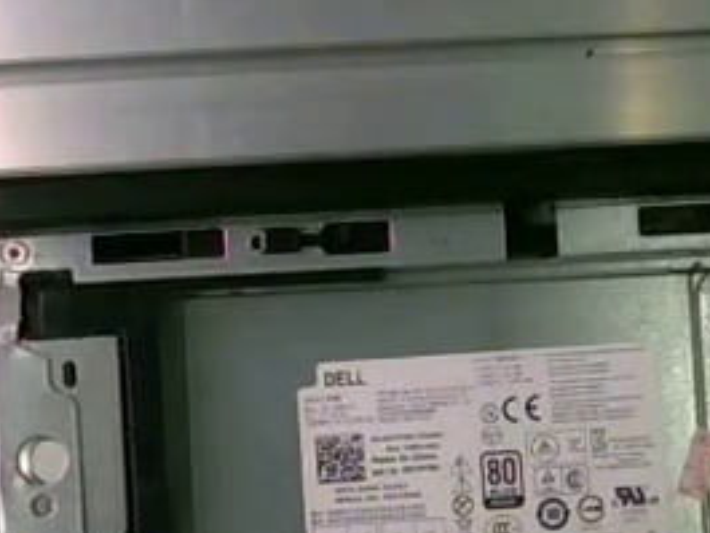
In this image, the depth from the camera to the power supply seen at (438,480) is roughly 8.8 inches.
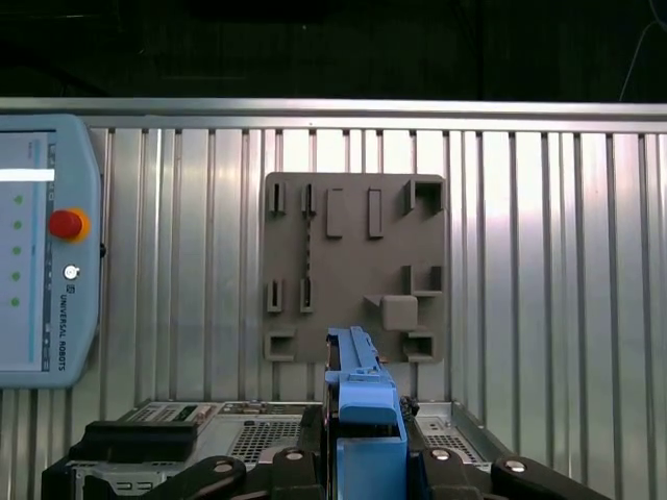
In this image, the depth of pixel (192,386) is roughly 18.4 inches.
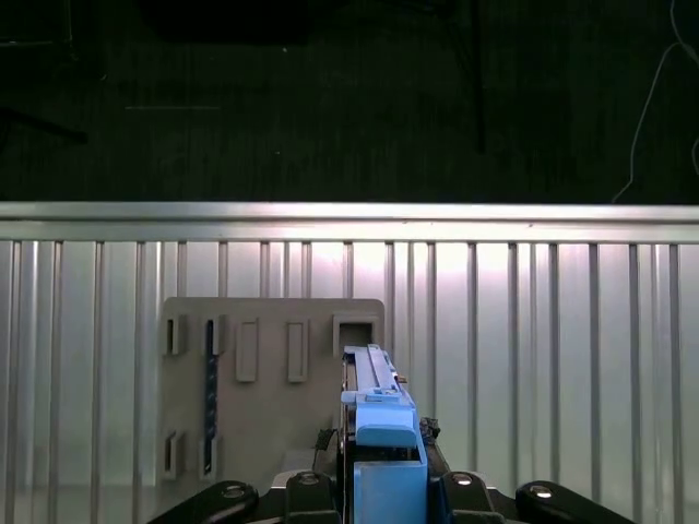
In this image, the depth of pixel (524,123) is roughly 49.0 inches.
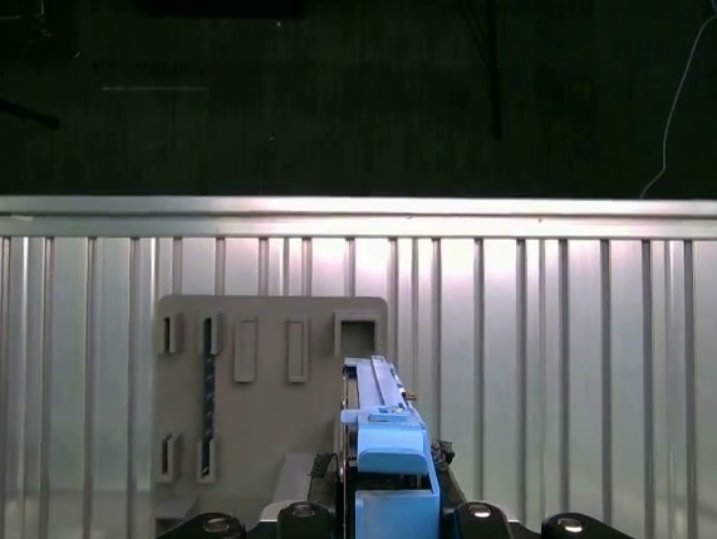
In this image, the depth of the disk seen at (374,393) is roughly 7.8 inches.
